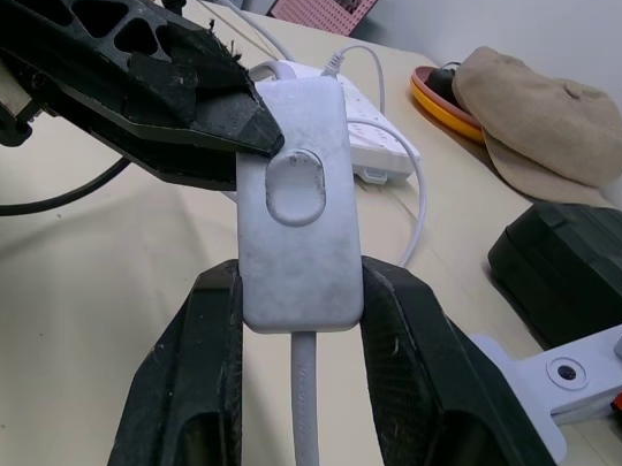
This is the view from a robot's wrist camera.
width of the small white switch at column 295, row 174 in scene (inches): 0.5
